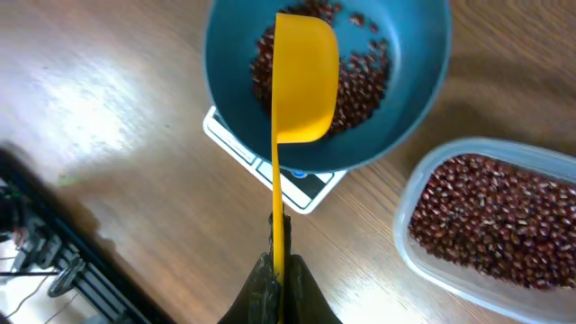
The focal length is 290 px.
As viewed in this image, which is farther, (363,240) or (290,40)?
(363,240)

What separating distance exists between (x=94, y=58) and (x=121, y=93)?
58mm

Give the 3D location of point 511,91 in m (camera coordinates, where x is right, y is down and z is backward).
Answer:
(0.199, -0.062, -0.254)

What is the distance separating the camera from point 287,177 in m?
0.304

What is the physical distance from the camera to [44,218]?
1.338ft

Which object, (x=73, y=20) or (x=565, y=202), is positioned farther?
(x=73, y=20)

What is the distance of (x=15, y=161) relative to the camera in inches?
17.20

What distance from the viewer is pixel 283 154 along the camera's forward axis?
23.3 centimetres

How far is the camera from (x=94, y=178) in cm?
40.0

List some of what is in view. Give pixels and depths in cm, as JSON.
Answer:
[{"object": "bowl", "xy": [414, 100], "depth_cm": 20.9}, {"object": "scoop", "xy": [305, 82], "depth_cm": 12.4}]

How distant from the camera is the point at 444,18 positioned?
17.3cm

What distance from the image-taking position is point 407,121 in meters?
0.202

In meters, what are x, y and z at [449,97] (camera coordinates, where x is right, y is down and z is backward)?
(0.151, -0.059, -0.268)

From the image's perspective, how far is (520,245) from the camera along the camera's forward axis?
0.792 ft

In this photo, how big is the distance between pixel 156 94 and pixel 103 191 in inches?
6.32

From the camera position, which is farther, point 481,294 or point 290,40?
point 481,294

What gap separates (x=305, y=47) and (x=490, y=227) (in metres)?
0.230

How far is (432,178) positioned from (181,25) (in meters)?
0.306
